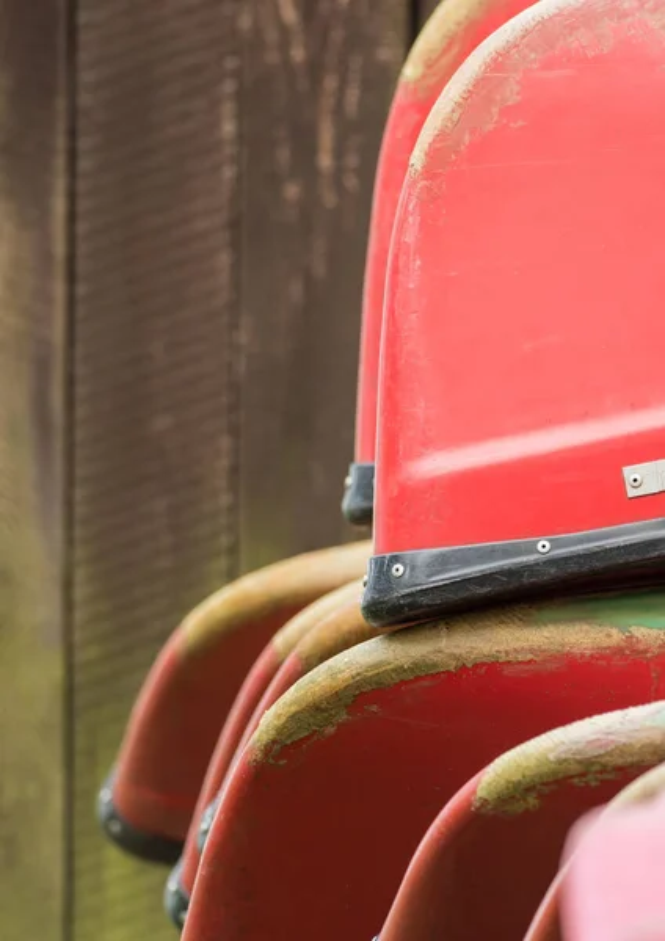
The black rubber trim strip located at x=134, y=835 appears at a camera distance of 10 feet.
